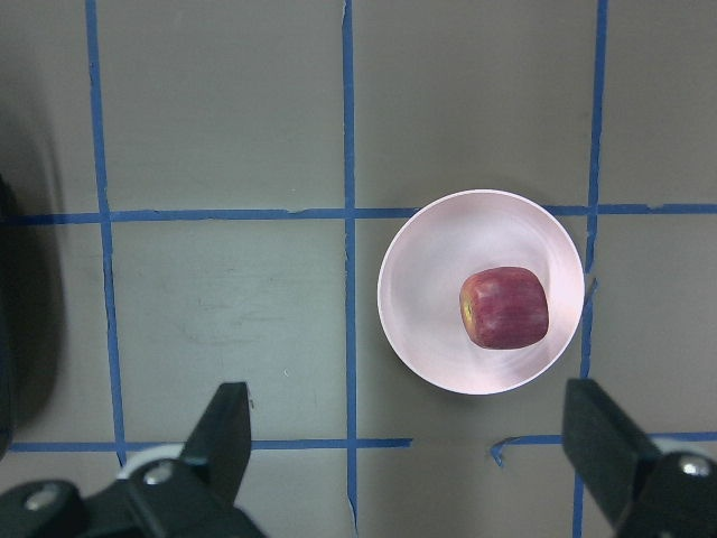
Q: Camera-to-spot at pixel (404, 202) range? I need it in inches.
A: ~20.0 in
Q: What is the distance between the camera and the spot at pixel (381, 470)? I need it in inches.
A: ~21.3 in
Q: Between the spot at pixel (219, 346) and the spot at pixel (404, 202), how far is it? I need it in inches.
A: ~9.2 in
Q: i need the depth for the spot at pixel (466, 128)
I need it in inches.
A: ~19.7 in
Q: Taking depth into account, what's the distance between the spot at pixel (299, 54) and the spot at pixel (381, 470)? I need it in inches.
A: ~16.5 in
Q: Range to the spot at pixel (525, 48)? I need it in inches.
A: ~19.4 in
